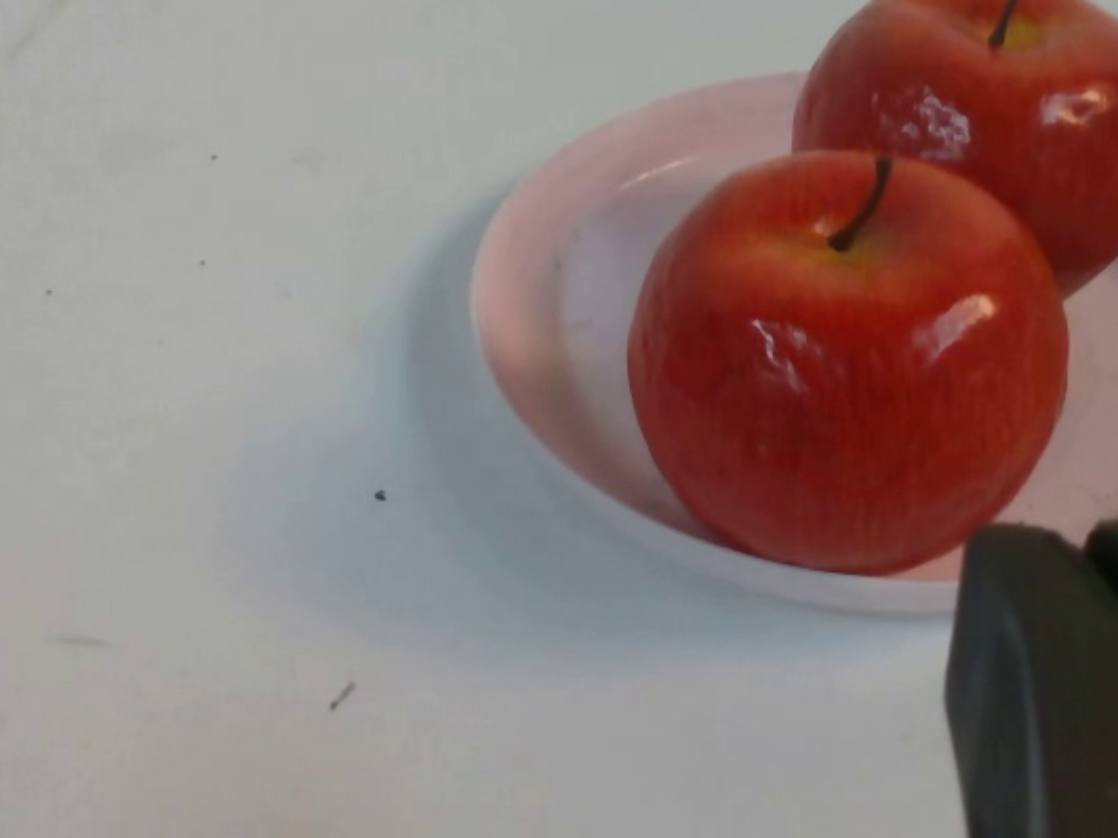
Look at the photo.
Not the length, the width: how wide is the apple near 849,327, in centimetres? About 7.9 cm
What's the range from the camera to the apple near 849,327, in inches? About 8.4 in
